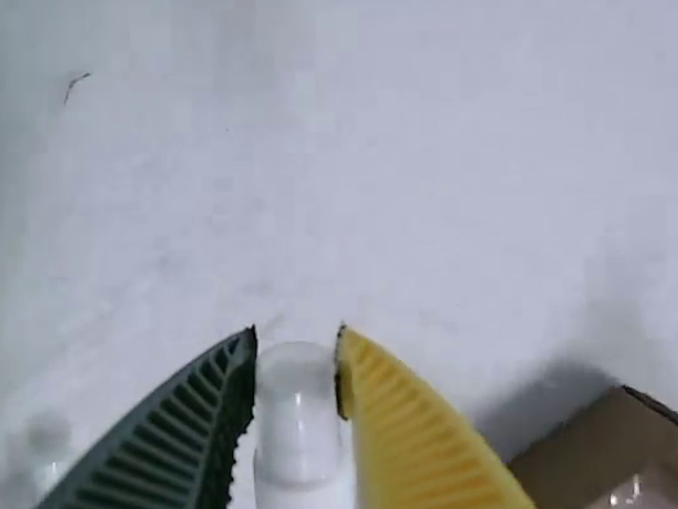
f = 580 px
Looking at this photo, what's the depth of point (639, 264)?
about 28.2 centimetres
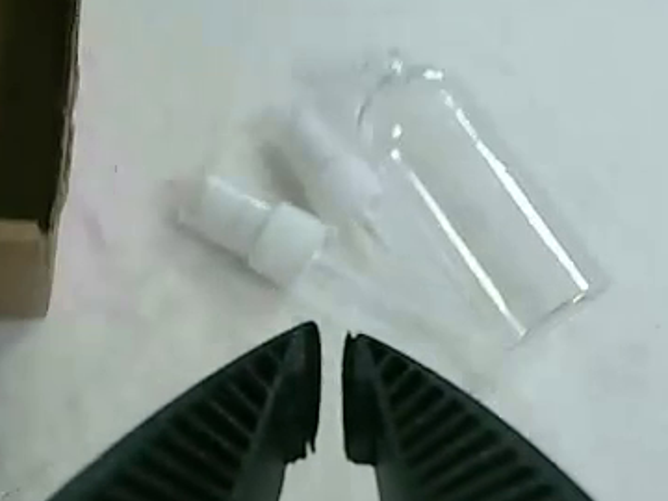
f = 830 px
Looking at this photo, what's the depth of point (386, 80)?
about 30.9 centimetres
